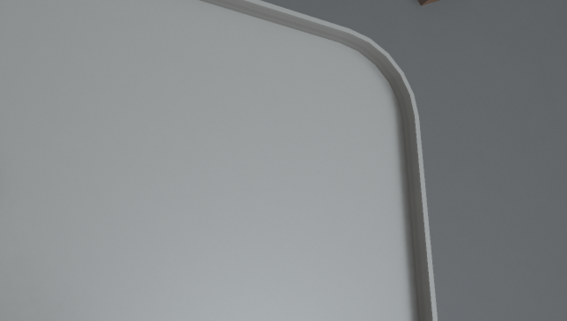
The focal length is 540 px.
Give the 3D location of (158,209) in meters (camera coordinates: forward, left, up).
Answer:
(0.181, 0.042, -0.017)

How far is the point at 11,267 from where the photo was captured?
0.507ft

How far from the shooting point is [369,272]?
0.697 ft

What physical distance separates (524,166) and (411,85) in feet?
0.25

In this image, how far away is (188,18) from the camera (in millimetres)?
211

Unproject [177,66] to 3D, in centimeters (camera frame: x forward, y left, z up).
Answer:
(20.2, 4.0, 3.5)

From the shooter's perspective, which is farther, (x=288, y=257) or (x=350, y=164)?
(x=350, y=164)

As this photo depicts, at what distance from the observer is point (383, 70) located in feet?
0.82

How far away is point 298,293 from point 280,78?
0.09 metres

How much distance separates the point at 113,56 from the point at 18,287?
0.276 feet

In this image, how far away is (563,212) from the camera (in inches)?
11.21

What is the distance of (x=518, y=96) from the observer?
0.30 metres

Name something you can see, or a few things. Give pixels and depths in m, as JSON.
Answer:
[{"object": "tray", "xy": [144, 177], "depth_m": 0.182}]

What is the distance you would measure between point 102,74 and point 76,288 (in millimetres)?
74

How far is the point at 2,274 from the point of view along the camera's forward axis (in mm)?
153

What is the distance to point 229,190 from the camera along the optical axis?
0.20m
